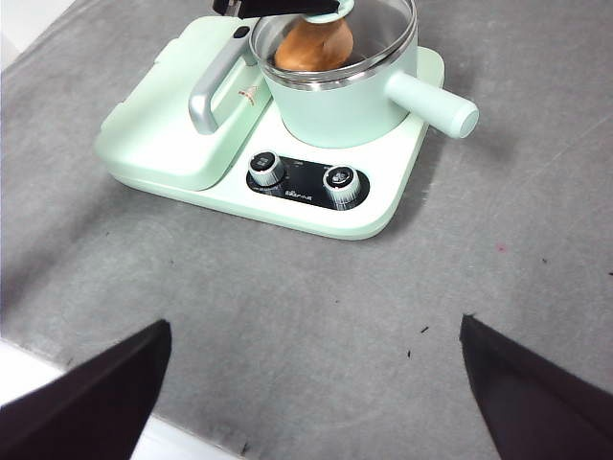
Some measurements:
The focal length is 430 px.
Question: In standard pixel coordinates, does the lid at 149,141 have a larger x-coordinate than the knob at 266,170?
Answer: No

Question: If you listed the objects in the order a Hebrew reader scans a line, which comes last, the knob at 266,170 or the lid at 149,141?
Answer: The lid

